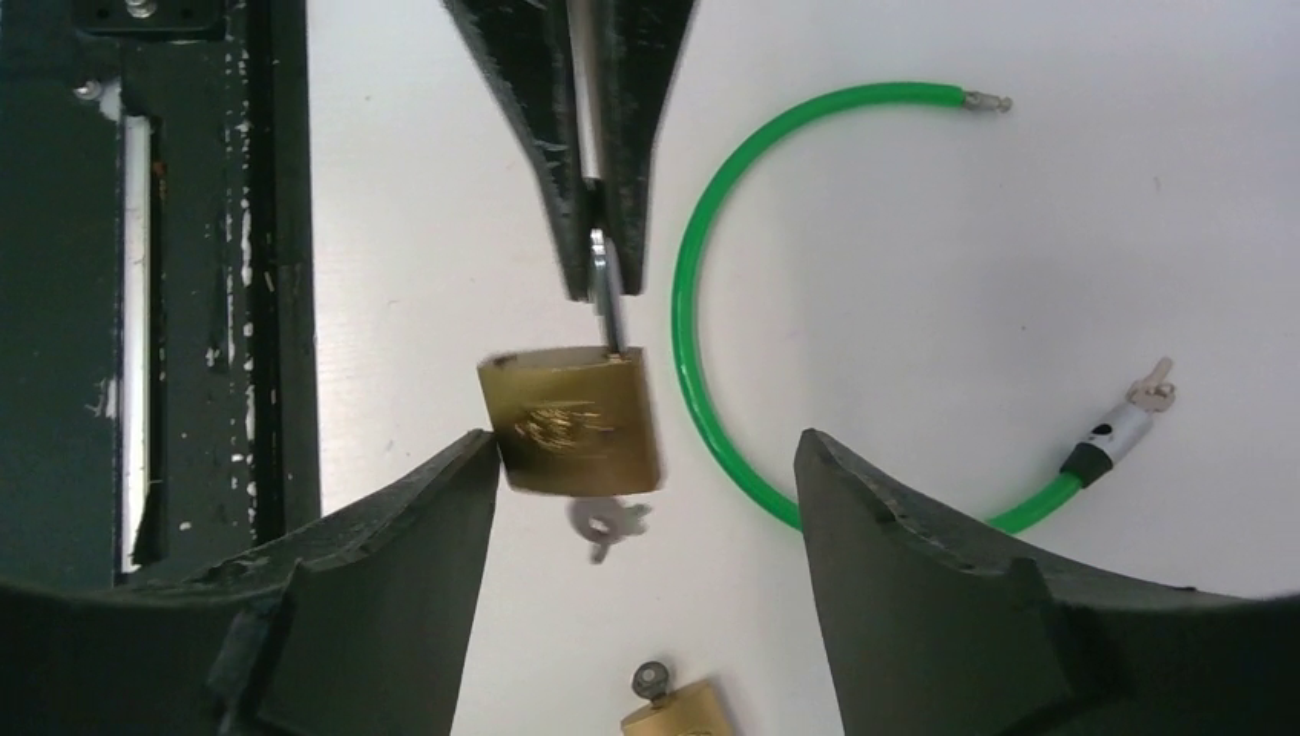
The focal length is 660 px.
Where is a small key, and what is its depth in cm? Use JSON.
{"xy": [607, 522], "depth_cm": 34.6}
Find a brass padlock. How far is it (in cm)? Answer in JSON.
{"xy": [689, 706], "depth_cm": 32.2}
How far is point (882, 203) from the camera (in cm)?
40.0
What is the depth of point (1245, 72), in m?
0.456
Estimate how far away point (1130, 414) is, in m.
0.383
